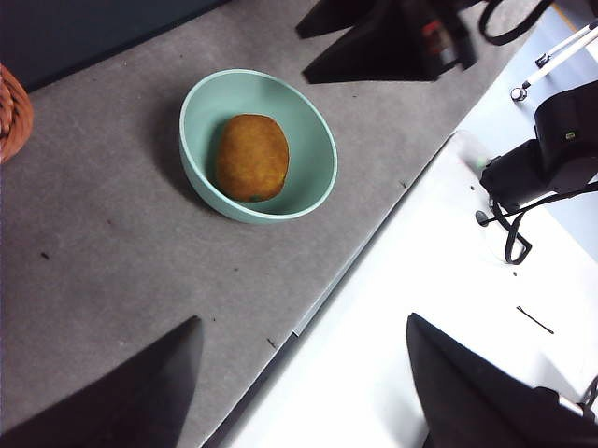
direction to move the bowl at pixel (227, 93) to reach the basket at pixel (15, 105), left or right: left
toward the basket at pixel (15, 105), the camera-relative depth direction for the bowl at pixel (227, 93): closer
